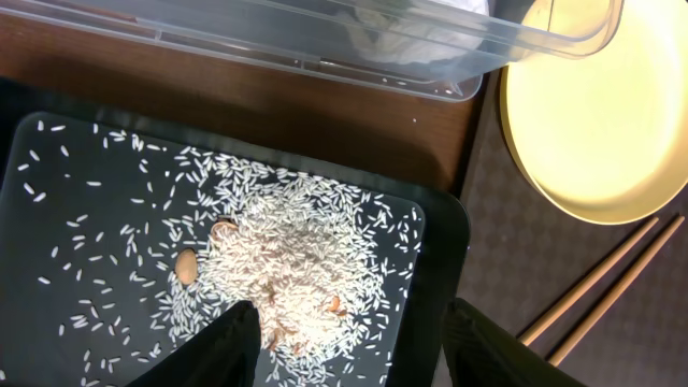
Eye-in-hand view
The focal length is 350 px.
What is the fingertip distance to the black tray at (25,101)?

Roughly 0.200 m.

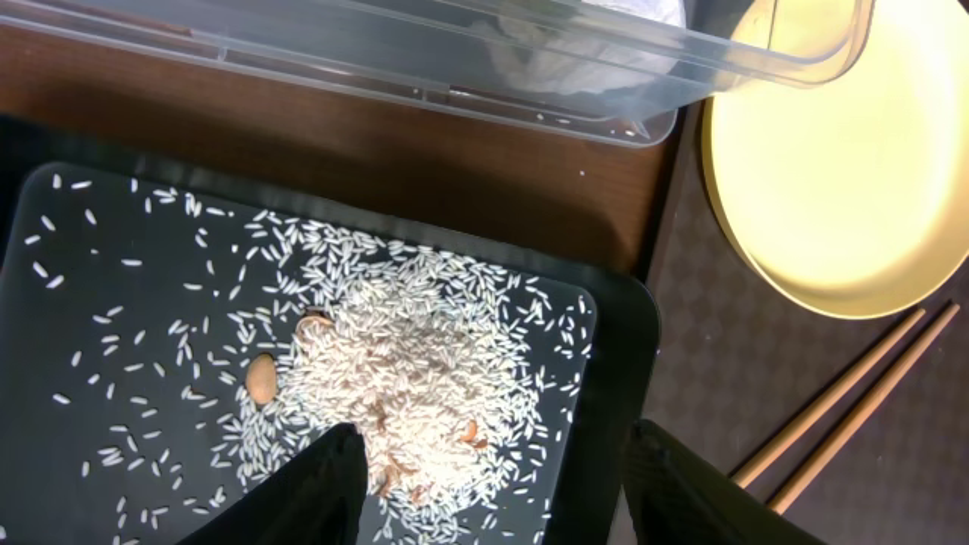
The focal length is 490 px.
What is the fingertip distance to the black tray at (32,146)?

Roughly 0.199 m.

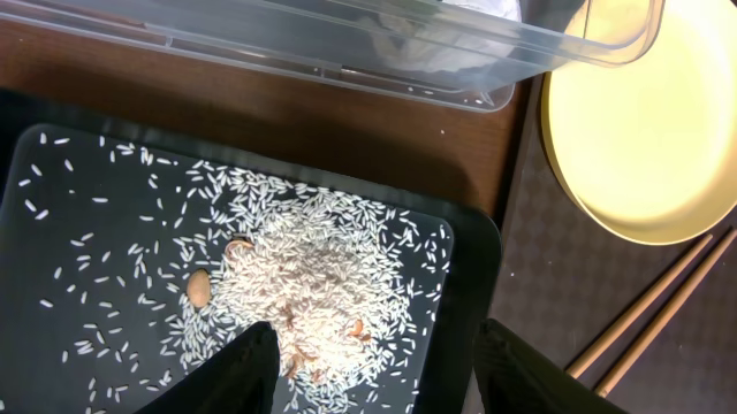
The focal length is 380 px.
What is the fingertip distance to the black tray at (24,113)?

Roughly 0.201 m.

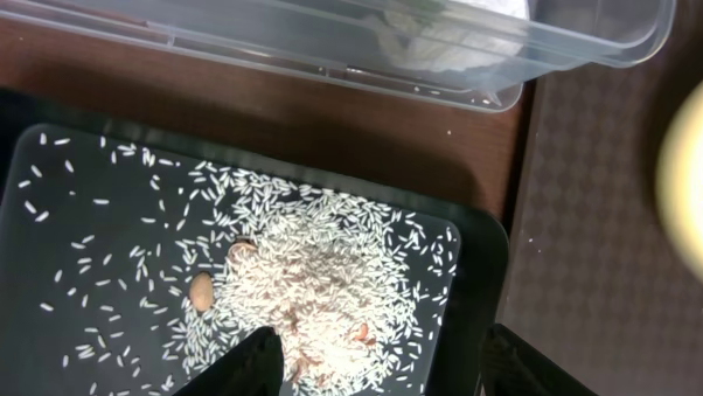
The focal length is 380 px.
What is the fingertip distance to the black tray at (25,111)?

Roughly 0.199 m.

